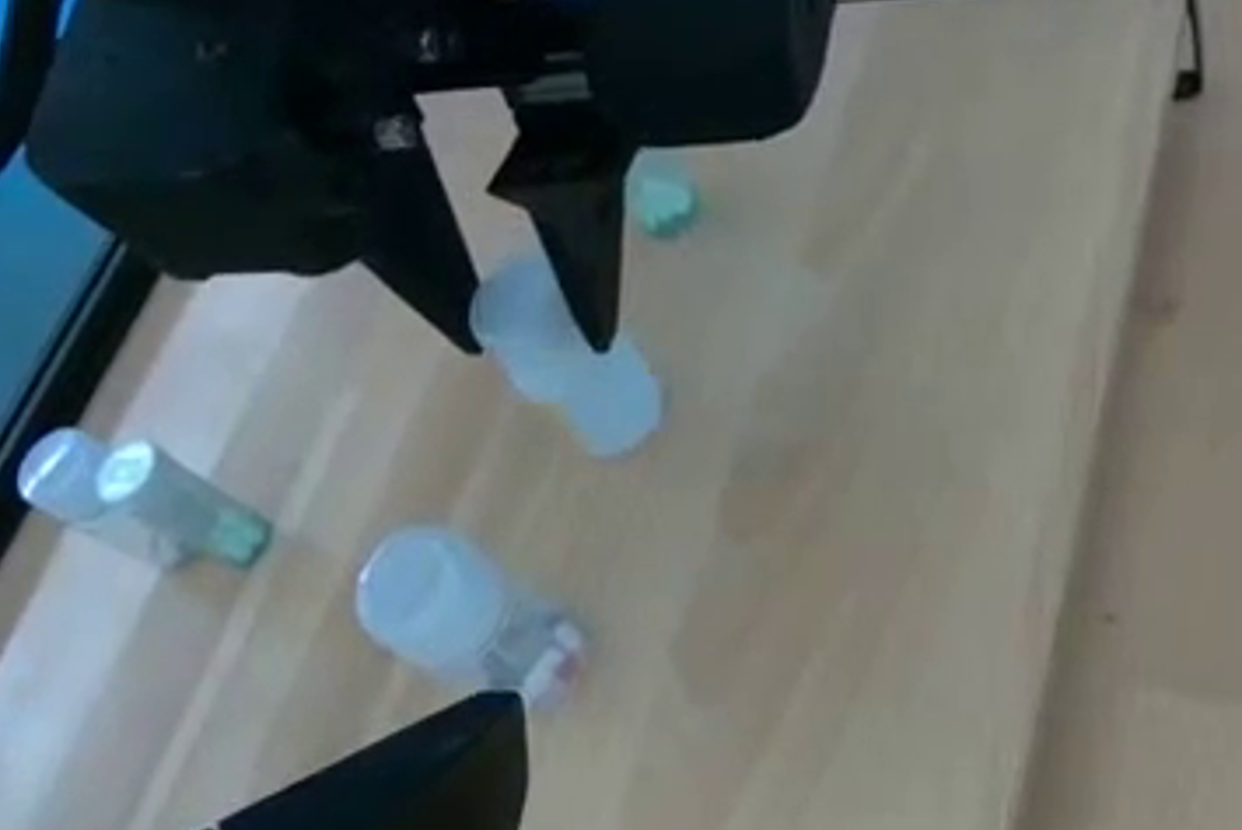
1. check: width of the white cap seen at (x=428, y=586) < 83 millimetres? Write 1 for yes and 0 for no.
1
